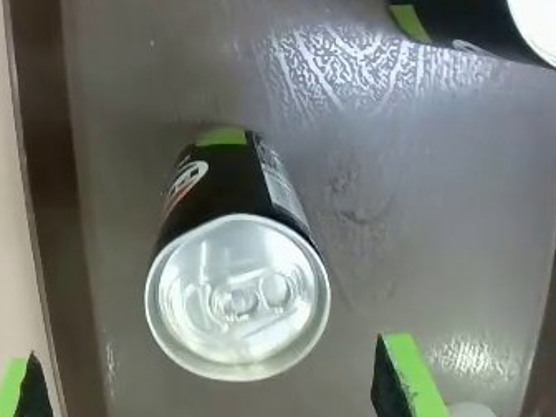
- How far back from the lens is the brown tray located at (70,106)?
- 25.5 cm
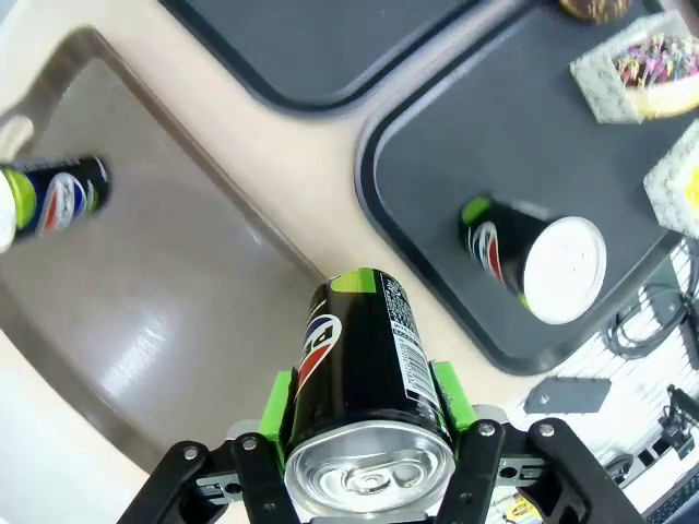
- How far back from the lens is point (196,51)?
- 23.6 cm
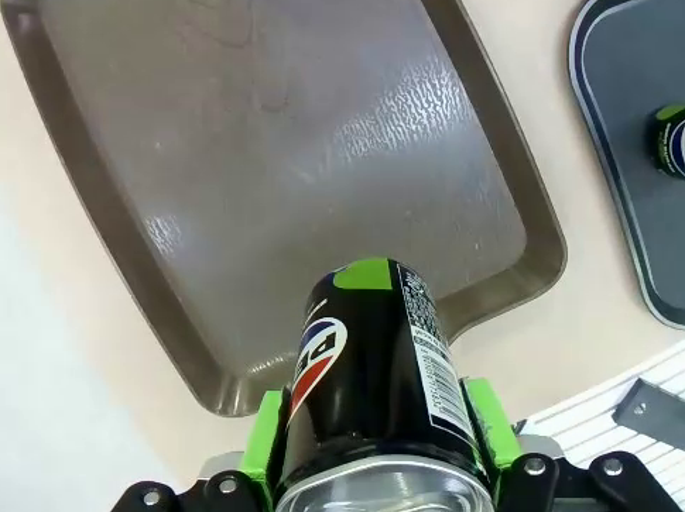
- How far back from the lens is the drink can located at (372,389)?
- 11.2 cm
